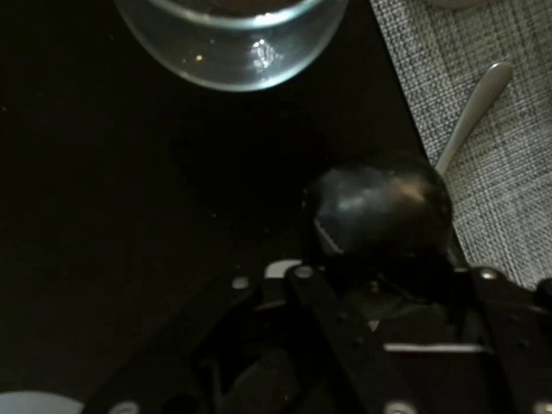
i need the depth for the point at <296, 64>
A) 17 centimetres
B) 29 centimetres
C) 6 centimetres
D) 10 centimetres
A) 17 centimetres
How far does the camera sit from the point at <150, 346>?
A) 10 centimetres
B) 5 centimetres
A) 10 centimetres
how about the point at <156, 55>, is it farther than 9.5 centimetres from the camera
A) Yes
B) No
A) Yes
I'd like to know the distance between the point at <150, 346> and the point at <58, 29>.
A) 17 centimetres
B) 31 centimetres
A) 17 centimetres
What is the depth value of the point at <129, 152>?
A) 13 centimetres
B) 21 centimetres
B) 21 centimetres
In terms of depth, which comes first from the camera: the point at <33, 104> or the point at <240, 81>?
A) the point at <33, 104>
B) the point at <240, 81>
B) the point at <240, 81>
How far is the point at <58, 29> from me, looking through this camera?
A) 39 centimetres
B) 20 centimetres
B) 20 centimetres
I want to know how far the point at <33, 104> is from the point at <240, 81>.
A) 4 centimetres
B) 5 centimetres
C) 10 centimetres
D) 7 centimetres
C) 10 centimetres
